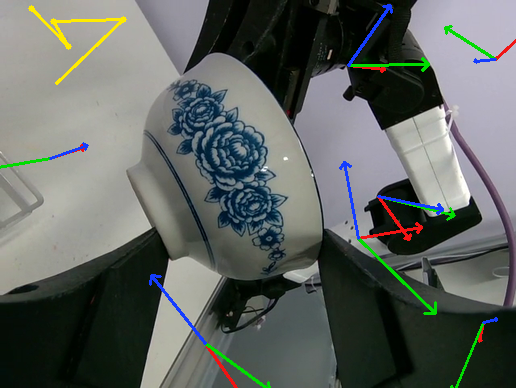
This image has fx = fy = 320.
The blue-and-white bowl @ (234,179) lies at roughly 11.7 cm from the camera.
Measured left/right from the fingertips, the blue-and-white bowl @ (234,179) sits 0.2 cm left.
